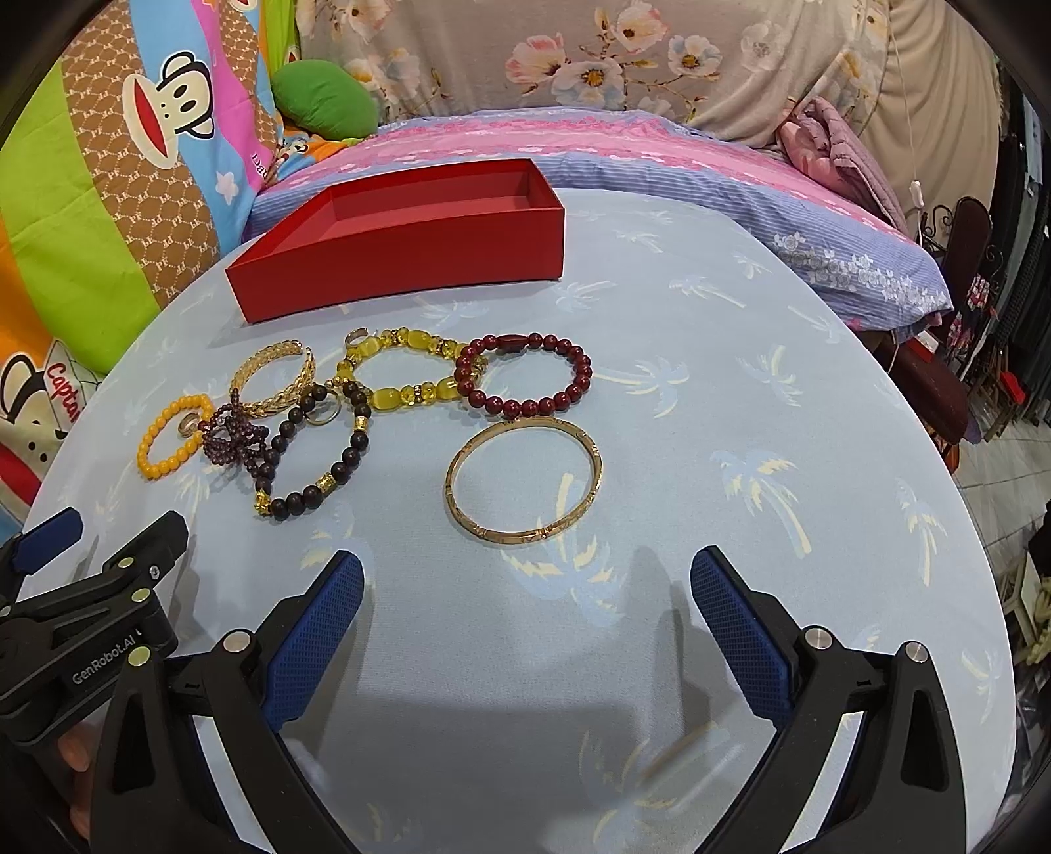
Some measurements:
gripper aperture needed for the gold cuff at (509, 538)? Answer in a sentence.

Side to side, the width of the gold cuff at (509, 538) is about 61 mm.

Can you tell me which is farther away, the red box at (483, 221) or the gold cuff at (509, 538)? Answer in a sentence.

In terms of distance to the camera, between the red box at (483, 221) and the gold cuff at (509, 538) the larger belongs to the red box.

